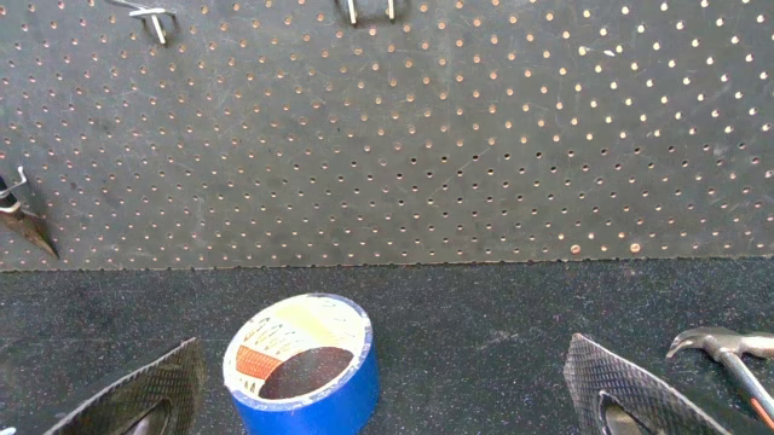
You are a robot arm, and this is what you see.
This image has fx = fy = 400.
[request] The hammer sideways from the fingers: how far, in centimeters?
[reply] Right: 21.6 cm
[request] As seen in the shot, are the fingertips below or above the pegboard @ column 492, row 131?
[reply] Below
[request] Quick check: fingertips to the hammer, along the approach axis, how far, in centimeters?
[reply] 11.4 cm
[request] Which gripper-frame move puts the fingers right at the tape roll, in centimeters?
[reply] Left: 6.5 cm; down: 15.3 cm; forward: 13.1 cm
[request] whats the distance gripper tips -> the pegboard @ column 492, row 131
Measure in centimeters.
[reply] 25.1 cm
